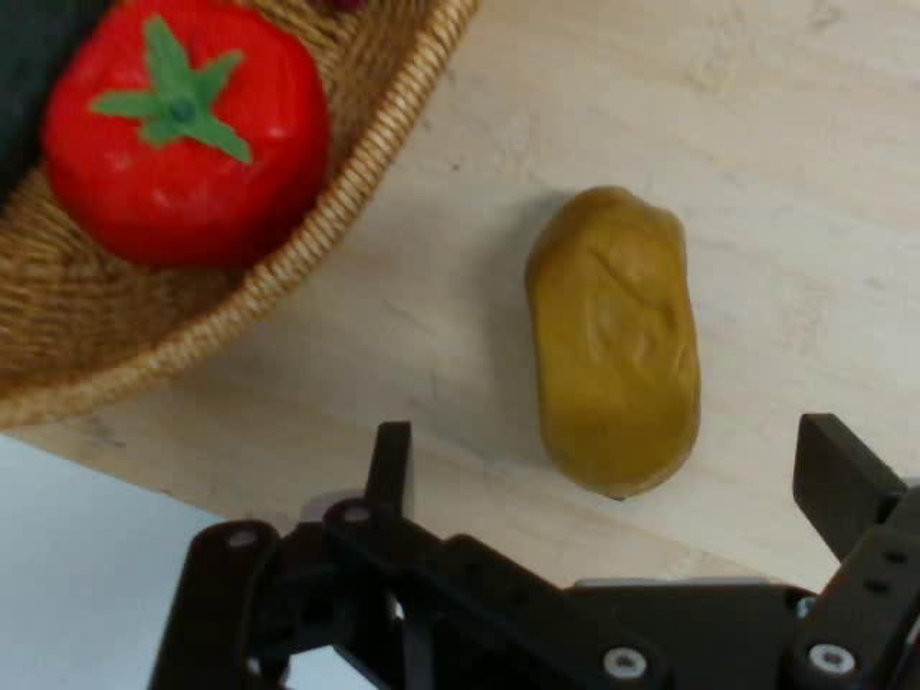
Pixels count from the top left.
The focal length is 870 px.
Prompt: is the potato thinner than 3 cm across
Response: no

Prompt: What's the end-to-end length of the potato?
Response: 9.2 cm

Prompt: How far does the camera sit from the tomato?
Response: 22.9 cm

